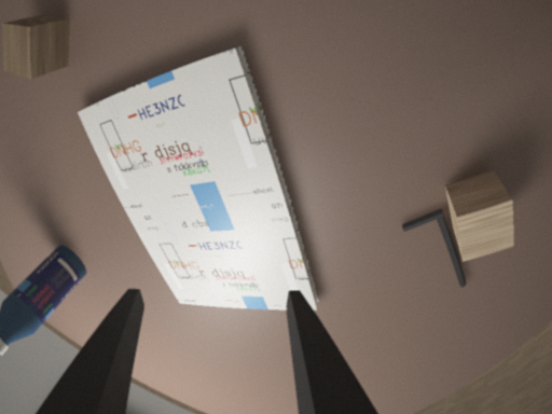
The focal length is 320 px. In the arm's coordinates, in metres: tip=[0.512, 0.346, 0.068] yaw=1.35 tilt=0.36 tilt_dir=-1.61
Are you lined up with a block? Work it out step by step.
Block: at (481, 215)
Going straight down, the gripper lands at: (268, 193)
Offset right in the image ≈ 0.132 m
Offset up in the image ≈ 0.031 m (measured parallel to the ground, though from here the point appears below the landing spot)
Image right, in the arm's axes = (cos(yaw), sin(yaw)) = (cos(1.35), sin(1.35)) = (0.219, 0.976)
Image up, in the arm's axes = (-sin(yaw), cos(yaw)) = (-0.976, 0.219)
Move = offset right × image right + offset up × image up = 0.132 × (0.219, 0.976) + 0.031 × (-0.976, 0.219) = (-0.001, 0.136) m
Target = tip + move = (0.512, 0.346) + (-0.001, 0.136) = (0.511, 0.482) m
Distance to move = √((-0.001)² + 0.136²) = 0.136 m
Lined up (within 0.02 m)? 0.136 ≥ 0.02, so no
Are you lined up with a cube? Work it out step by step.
Cube: at (36, 45)
Going straight down, the gripper lands at: (268, 193)
Offset right in the image ≈ -0.173 m
Offset up in the image ≈ 0.106 m
Image right, in the arm's axes = (cos(yaw), sin(yaw)) = (cos(1.35), sin(1.35)) = (0.219, 0.976)
Image up, in the arm's axes = (-sin(yaw), cos(yaw)) = (-0.976, 0.219)
Move = offset right × image right + offset up × image up = -0.173 × (0.219, 0.976) + 0.106 × (-0.976, 0.219) = (-0.141, -0.146) m
Target = tip + move = (0.512, 0.346) + (-0.141, -0.146) = (0.371, 0.200) m
Distance to move = √((-0.141)² + (-0.146)²) = 0.203 m
Lined up (within 0.02 m)? 0.203 ≥ 0.02, so no
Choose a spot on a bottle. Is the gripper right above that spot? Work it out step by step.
Bottle: at (36, 298)
Going straight down, the gripper lands at: (268, 193)
Offset right in the image ≈ -0.251 m
Offset up in the image ≈ -0.164 m
Image right, in the arm's axes = (cos(yaw), sin(yaw)) = (cos(1.35), sin(1.35)) = (0.219, 0.976)
Image up, in the arm's axes = (-sin(yaw), cos(yaw)) = (-0.976, 0.219)
Move = offset right × image right + offset up × image up = -0.251 × (0.219, 0.976) + (-0.164) × (-0.976, 0.219) = (0.105, -0.281) m
Target = tip + move = (0.512, 0.346) + (0.105, -0.281) = (0.617, 0.065) m
Distance to move = √(0.105² + (-0.281)²) = 0.300 m
Lined up (within 0.02 m)? 0.300 ≥ 0.02, so no
